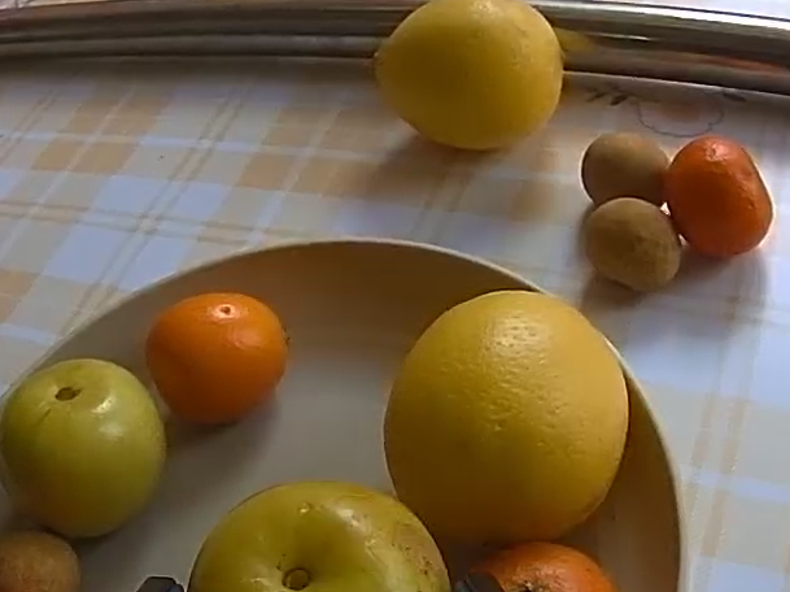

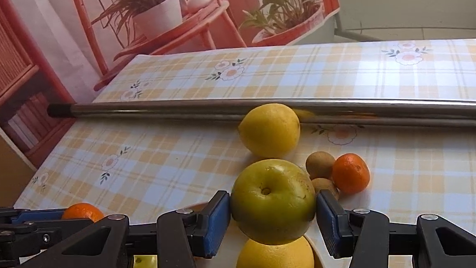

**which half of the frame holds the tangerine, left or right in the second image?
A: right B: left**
A

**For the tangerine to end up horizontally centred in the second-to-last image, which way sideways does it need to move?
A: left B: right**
B

